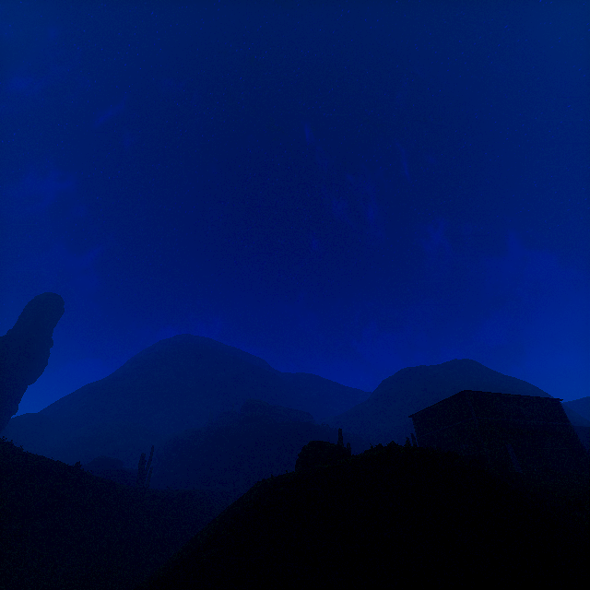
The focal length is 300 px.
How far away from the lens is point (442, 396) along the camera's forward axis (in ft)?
195

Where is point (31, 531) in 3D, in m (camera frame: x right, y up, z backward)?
(-17.62, -15.83, -19.75)

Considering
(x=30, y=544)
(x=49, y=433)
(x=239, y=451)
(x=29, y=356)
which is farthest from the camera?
(x=49, y=433)

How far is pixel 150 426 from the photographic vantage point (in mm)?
74625

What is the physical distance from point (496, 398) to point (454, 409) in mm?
3579

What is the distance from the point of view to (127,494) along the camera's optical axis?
94.2 ft

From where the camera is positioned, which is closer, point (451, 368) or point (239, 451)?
point (239, 451)

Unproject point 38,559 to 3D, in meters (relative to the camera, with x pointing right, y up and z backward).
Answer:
(-16.14, -16.61, -18.55)

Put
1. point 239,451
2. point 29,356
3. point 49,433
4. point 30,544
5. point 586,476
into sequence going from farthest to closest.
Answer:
1. point 49,433
2. point 29,356
3. point 239,451
4. point 586,476
5. point 30,544

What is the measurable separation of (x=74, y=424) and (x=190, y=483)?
4737 cm

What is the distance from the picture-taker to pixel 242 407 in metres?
63.6

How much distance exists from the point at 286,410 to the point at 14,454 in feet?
164

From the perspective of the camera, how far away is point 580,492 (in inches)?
586

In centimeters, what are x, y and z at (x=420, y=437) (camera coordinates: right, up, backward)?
(1252, -1417, -2934)

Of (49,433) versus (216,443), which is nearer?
(216,443)

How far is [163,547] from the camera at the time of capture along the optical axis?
24.5 metres

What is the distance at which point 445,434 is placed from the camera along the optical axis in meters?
26.3

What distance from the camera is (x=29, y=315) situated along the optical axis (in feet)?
185

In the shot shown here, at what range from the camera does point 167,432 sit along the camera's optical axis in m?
72.2

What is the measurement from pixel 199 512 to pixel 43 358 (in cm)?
4609

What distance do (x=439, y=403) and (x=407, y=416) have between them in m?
37.4

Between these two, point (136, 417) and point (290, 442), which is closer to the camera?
point (290, 442)

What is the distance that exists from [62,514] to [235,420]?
40.6 meters
